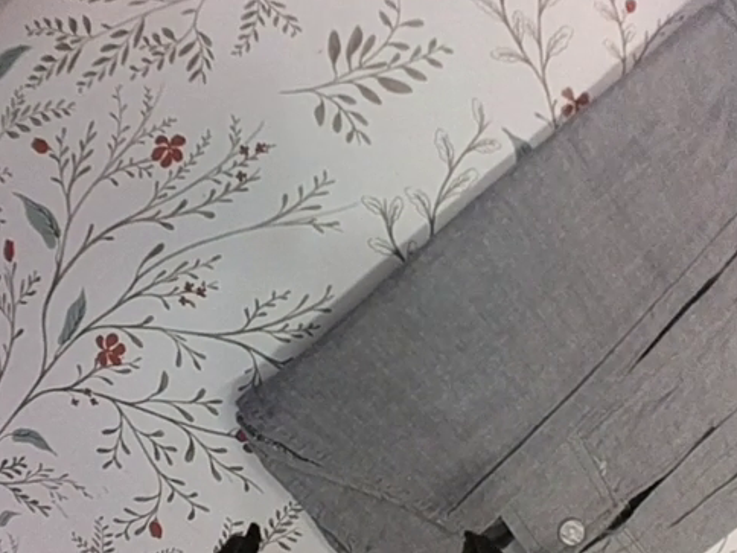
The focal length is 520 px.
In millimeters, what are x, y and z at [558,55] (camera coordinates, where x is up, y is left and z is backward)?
(91, -78, -192)

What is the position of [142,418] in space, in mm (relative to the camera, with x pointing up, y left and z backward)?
(-63, 101, -212)

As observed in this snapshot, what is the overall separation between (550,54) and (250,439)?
0.662ft

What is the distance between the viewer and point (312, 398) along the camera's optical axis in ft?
0.668

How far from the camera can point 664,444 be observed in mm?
211

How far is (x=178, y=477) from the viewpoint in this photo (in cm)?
21.6

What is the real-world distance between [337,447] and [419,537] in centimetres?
6.0

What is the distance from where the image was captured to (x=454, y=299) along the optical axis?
0.665 feet

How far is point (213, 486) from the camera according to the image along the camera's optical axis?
21.7cm

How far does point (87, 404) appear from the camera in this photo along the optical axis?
8.28 inches

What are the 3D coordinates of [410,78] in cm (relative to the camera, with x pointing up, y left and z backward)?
(7.7, -1.7, -19.3)

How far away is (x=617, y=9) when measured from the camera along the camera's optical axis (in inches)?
7.44

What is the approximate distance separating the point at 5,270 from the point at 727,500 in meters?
0.389

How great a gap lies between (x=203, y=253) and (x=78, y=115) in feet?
0.275

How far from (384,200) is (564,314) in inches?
3.42

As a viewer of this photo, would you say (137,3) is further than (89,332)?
No

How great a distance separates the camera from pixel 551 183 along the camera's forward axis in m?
0.197

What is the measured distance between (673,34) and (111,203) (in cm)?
25.6

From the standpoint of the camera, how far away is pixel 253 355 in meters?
0.208
